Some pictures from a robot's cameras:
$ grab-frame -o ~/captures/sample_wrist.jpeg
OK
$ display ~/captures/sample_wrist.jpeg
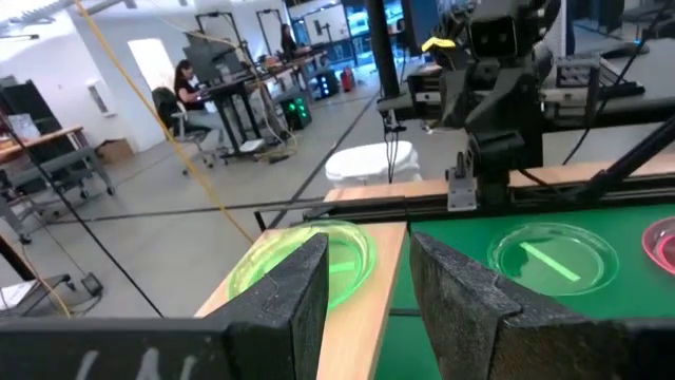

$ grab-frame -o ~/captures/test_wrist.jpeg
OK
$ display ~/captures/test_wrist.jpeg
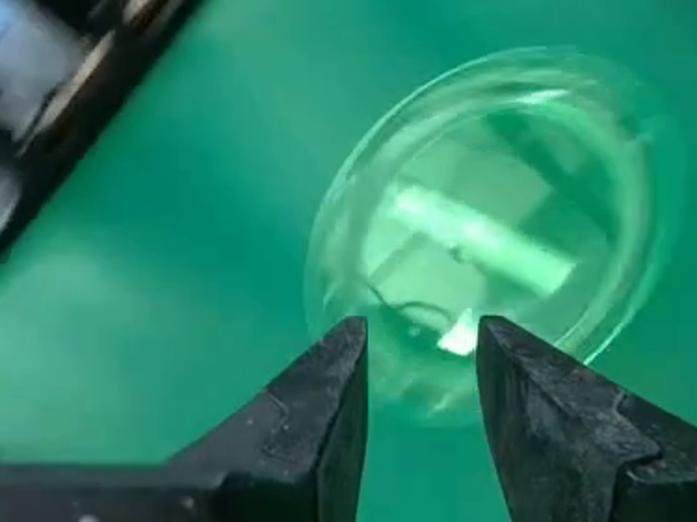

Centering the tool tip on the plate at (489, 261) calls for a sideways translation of 37 mm right.
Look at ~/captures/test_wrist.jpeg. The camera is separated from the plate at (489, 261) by 248 mm.
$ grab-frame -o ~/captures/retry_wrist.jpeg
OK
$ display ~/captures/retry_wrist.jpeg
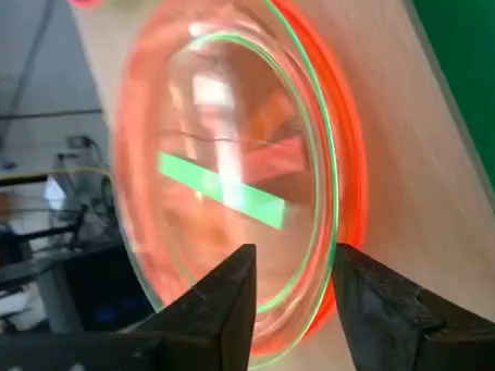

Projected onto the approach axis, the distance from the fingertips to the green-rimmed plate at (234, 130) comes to 62 mm.
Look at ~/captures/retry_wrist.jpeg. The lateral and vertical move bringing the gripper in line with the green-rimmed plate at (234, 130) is 26 mm left and 31 mm up.
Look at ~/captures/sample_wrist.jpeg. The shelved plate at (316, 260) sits 83 mm from the camera.
